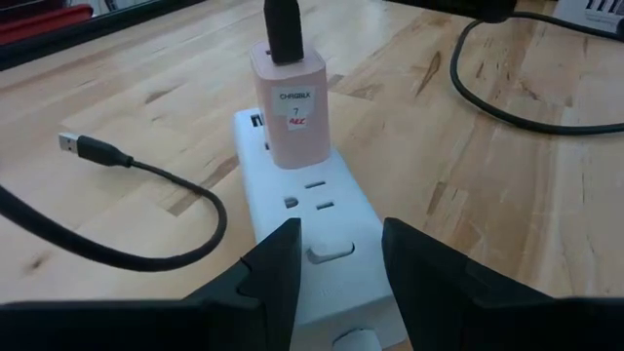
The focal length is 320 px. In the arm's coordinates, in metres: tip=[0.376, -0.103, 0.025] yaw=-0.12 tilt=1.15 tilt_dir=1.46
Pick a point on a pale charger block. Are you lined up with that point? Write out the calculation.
Pale charger block: at (292, 123)
Spot straight below the gripper: (343, 238)
Error right in the picture ~ -0.019 m
Error up in the picture ~ 0.041 m
Picture right, in the arm's axes = (cos(yaw), sin(yaw)) = (cos(-0.12), sin(-0.12)) = (0.993, -0.120)
Picture up, in the arm's axes = (-sin(yaw), cos(yaw)) = (0.120, 0.993)
Move = error right * picture right + error up * picture up = -0.019 * (0.993, -0.120) + 0.041 * (0.120, 0.993) = (-0.014, 0.043) m
Target = tip + move = (0.376, -0.103) + (-0.014, 0.043) = (0.362, -0.060) m
Length of the move = sqrt((-0.014)**2 + 0.043**2) = 0.045 m
Lined up (within 0.02 m)? 0.045 >= 0.02, so no
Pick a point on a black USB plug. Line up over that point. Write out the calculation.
Black USB plug: at (283, 27)
Spot straight below the gripper: (343, 238)
Error right in the picture ~ -0.020 m
Error up in the picture ~ 0.055 m
Picture right, in the arm's axes = (cos(yaw), sin(yaw)) = (cos(-0.12), sin(-0.12)) = (0.993, -0.120)
Picture up, in the arm's axes = (-sin(yaw), cos(yaw)) = (0.120, 0.993)
Move = error right * picture right + error up * picture up = -0.020 * (0.993, -0.120) + 0.055 * (0.120, 0.993) = (-0.013, 0.057) m
Target = tip + move = (0.376, -0.103) + (-0.013, 0.057) = (0.363, -0.046) m
Length of the move = sqrt((-0.013)**2 + 0.057**2) = 0.058 m
Lined up already (within 0.02 m)? 0.058 >= 0.02, so no
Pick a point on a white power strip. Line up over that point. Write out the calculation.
White power strip: at (317, 211)
Spot straight below the gripper: (343, 238)
Error right in the picture ~ -0.010 m
Error up in the picture ~ 0.013 m
Picture right, in the arm's axes = (cos(yaw), sin(yaw)) = (cos(-0.12), sin(-0.12)) = (0.993, -0.120)
Picture up, in the arm's axes = (-sin(yaw), cos(yaw)) = (0.120, 0.993)
Move = error right * picture right + error up * picture up = -0.010 * (0.993, -0.120) + 0.013 * (0.120, 0.993) = (-0.008, 0.014) m
Target = tip + move = (0.376, -0.103) + (-0.008, 0.014) = (0.368, -0.089) m
Length of the move = sqrt((-0.008)**2 + 0.014**2) = 0.016 m
Lined up already (within 0.02 m)? 0.016 < 0.02, so yes
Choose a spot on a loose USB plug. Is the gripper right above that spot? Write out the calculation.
Loose USB plug: at (79, 146)
Spot straight below the gripper: (343, 238)
Error right in the picture ~ -0.160 m
Error up in the picture ~ 0.091 m
Picture right, in the arm's axes = (cos(yaw), sin(yaw)) = (cos(-0.12), sin(-0.12)) = (0.993, -0.120)
Picture up, in the arm's axes = (-sin(yaw), cos(yaw)) = (0.120, 0.993)
Move = error right * picture right + error up * picture up = -0.160 * (0.993, -0.120) + 0.091 * (0.120, 0.993) = (-0.148, 0.110) m
Target = tip + move = (0.376, -0.103) + (-0.148, 0.110) = (0.228, 0.007) m
Length of the move = sqrt((-0.148)**2 + 0.110**2) = 0.184 m
Lined up (within 0.02 m)? 0.184 >= 0.02, so no
